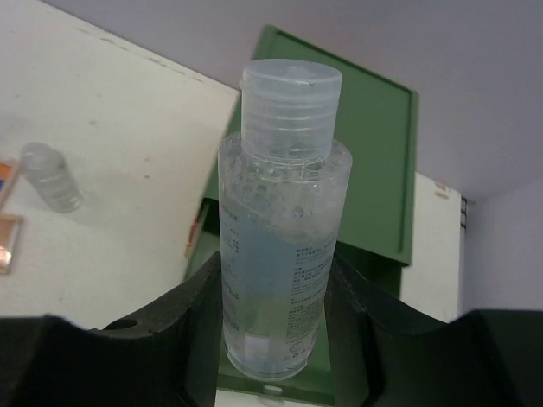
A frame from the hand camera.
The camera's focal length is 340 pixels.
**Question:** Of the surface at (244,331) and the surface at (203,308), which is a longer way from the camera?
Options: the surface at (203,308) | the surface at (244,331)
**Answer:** the surface at (244,331)

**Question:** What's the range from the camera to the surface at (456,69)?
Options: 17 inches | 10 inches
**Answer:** 17 inches

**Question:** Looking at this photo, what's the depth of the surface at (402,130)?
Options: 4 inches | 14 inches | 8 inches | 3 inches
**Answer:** 14 inches

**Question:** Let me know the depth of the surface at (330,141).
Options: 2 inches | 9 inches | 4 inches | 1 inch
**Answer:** 4 inches

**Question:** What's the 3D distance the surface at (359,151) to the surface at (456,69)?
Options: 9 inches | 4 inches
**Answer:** 9 inches

